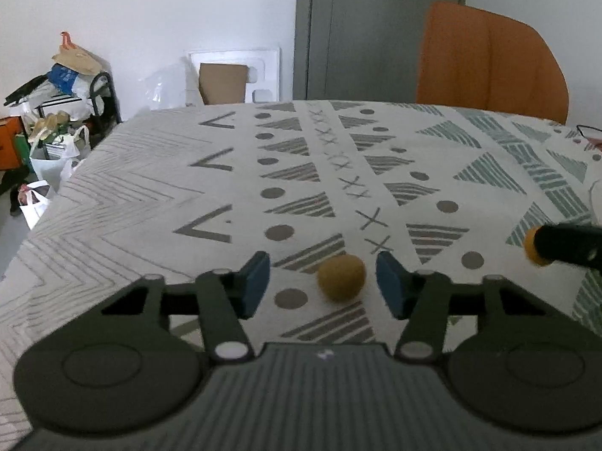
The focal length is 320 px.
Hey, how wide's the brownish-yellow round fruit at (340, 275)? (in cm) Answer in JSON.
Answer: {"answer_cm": 2.7}
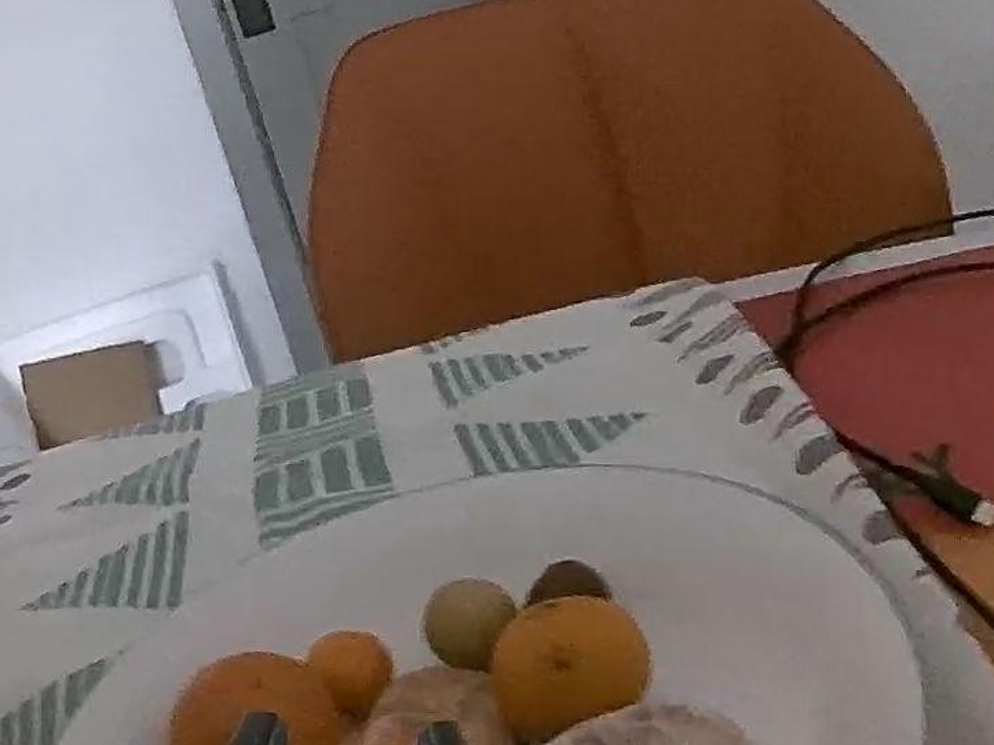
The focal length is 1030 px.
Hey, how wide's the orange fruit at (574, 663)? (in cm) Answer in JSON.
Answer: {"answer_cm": 3.8}
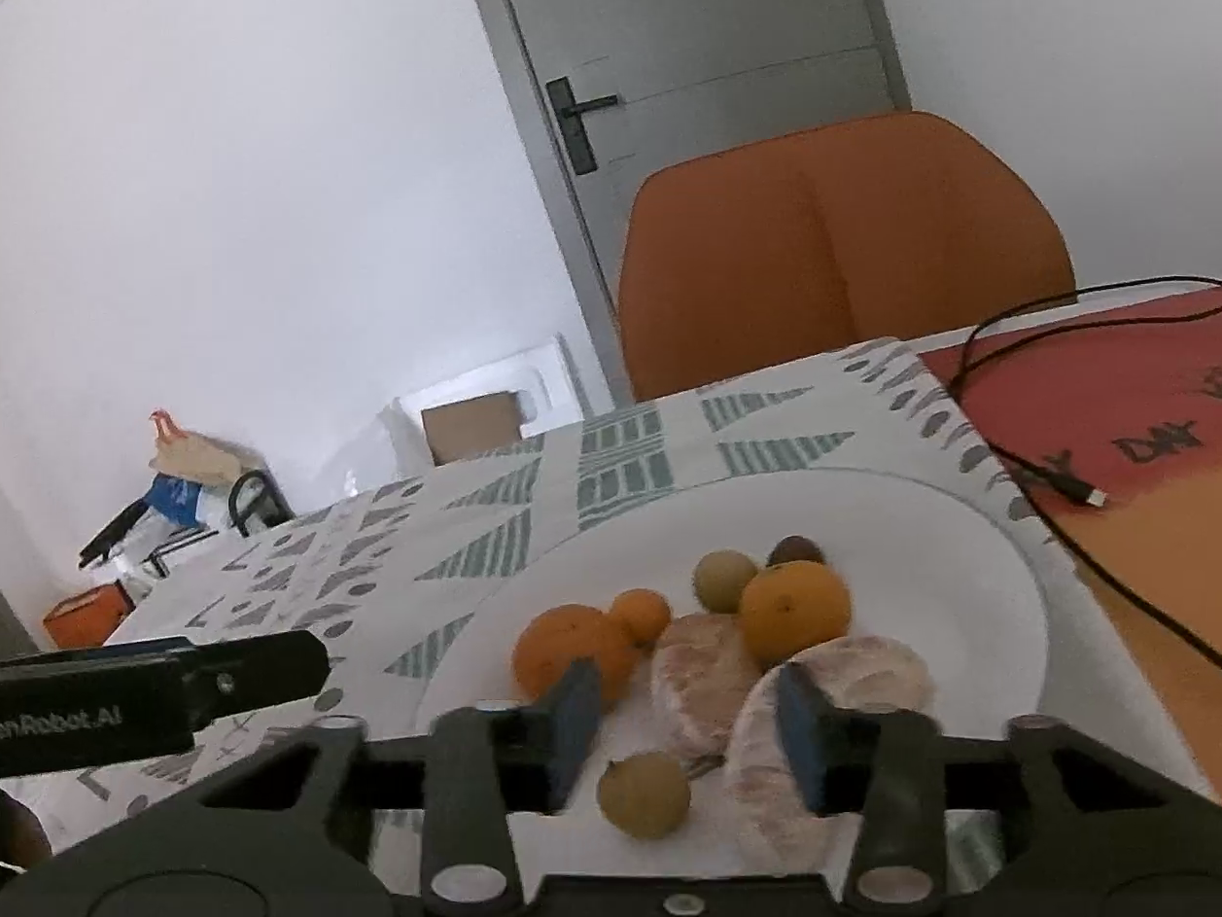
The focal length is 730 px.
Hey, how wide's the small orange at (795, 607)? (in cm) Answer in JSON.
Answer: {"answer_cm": 3.8}
